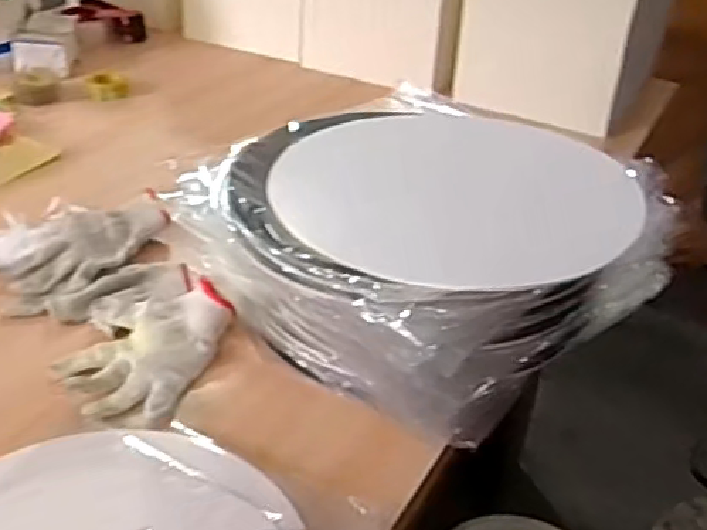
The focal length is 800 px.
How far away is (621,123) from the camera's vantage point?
1.434m

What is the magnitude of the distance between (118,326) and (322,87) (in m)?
0.733

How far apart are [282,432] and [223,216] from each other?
186 millimetres

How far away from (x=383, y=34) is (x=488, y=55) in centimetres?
18.5

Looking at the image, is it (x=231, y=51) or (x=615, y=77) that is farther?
(x=231, y=51)

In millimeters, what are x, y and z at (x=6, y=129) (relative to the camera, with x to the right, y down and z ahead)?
(-485, -189, 1105)

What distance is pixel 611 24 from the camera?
1169 mm

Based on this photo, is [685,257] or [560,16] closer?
[560,16]

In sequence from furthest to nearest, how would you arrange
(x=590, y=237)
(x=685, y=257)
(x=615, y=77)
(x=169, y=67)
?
(x=685, y=257), (x=169, y=67), (x=615, y=77), (x=590, y=237)

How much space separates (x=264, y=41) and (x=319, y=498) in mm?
1027

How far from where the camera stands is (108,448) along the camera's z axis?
60.3 centimetres

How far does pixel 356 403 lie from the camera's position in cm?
69.3

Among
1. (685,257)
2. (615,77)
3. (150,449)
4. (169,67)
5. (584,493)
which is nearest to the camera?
(150,449)

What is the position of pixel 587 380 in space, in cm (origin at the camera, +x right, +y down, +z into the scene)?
(54.0, 26.7, 186.8)

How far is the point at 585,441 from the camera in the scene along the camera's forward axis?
187.8cm

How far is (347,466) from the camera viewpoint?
25.10 inches

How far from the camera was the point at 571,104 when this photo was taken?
1.246 m

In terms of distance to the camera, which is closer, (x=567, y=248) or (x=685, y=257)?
(x=567, y=248)

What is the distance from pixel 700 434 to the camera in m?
1.732

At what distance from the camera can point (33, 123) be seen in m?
1.129

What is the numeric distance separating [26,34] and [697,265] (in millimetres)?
1961

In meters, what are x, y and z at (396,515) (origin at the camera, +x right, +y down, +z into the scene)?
(0.032, 0.187, 0.601)

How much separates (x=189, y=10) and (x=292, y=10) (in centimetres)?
22.0
